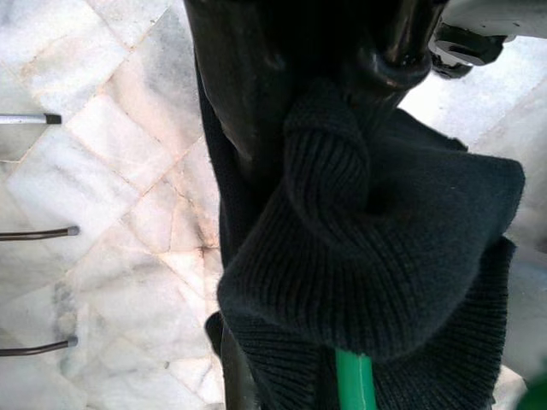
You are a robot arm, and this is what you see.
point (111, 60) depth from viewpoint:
75.9 cm
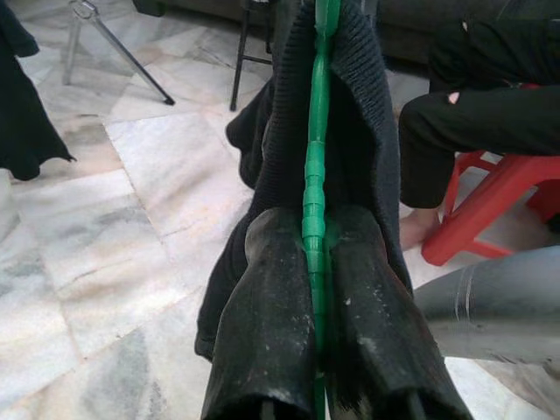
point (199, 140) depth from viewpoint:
115.0 cm
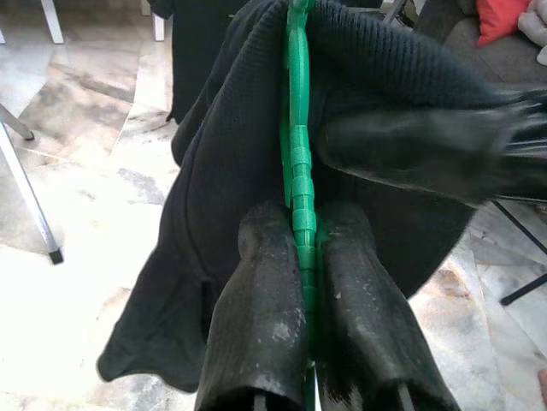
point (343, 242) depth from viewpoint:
7.2 cm
